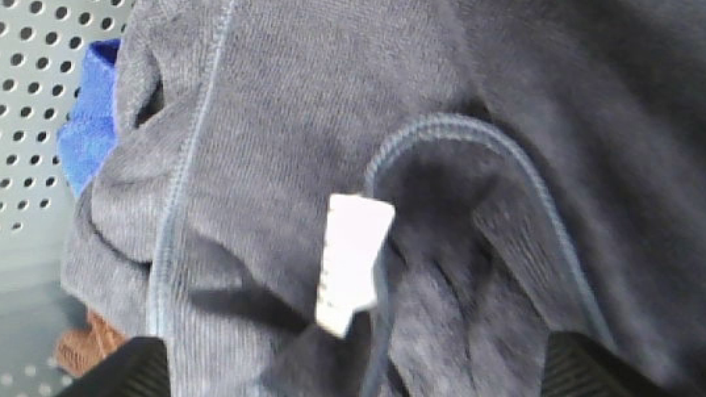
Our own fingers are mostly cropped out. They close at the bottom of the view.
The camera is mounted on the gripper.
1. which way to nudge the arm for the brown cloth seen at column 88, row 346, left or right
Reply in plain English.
Hmm, left.
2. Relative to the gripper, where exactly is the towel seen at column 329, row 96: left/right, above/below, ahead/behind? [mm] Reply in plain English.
It's 6 millimeters to the left, 34 millimeters up and 98 millimeters forward.
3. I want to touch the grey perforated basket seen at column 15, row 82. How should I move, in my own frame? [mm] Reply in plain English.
Move 122 millimeters to the left, 31 millimeters up and 141 millimeters forward.
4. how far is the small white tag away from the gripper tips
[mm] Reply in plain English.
24 millimeters in a straight line.
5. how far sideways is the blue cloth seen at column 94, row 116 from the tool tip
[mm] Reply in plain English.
99 millimeters to the left, roughly.
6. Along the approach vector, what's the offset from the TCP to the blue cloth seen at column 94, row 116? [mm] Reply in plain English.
Still 151 millimeters.
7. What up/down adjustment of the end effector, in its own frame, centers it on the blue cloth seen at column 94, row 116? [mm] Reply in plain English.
The blue cloth seen at column 94, row 116 is 16 millimeters up.
